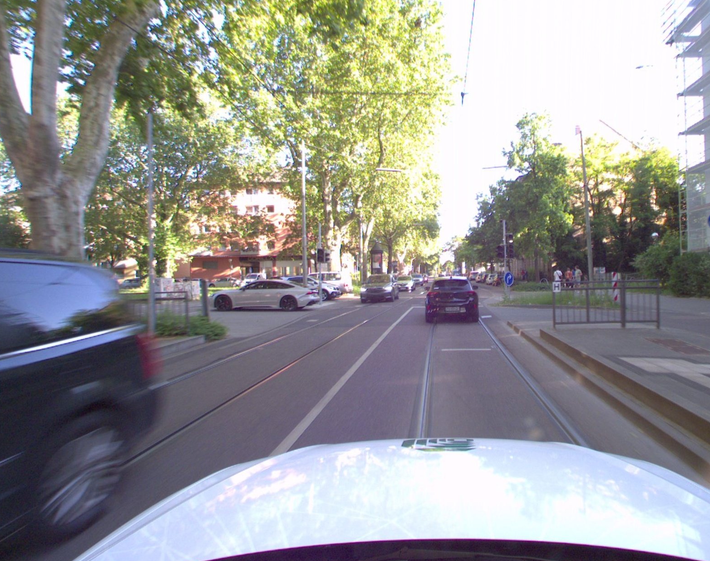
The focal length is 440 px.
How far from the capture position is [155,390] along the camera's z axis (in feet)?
12.5

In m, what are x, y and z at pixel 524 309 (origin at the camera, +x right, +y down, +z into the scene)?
(6.60, 1.12, 16.25)

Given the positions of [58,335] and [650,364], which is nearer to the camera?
[58,335]

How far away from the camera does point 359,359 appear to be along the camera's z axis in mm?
8015

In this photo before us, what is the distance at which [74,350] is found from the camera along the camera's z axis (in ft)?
9.72

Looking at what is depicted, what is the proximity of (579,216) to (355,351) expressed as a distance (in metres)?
37.2

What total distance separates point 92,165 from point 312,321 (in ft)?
24.9

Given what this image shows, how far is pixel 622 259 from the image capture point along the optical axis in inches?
1624

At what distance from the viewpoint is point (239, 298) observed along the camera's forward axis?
21.0 metres

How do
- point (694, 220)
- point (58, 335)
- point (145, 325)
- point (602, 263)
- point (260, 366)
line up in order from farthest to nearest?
point (602, 263)
point (694, 220)
point (260, 366)
point (145, 325)
point (58, 335)

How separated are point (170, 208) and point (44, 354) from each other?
5048 centimetres

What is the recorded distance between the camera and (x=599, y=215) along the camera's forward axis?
131ft

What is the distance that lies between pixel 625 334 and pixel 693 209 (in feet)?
56.1

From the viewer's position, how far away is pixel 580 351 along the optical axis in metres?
6.13

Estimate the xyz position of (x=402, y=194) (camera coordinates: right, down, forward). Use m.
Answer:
(3.73, -6.33, 32.59)

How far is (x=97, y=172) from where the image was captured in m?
11.2

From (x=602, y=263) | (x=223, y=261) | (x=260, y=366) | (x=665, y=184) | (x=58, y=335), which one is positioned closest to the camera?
(x=58, y=335)

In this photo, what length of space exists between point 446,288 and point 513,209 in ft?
73.3

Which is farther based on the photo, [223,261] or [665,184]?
[223,261]

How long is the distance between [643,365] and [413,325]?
318 inches

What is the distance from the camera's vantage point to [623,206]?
139 feet

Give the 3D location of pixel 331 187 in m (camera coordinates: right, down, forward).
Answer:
(-1.53, -6.98, 34.03)

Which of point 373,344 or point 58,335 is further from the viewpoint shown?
point 373,344
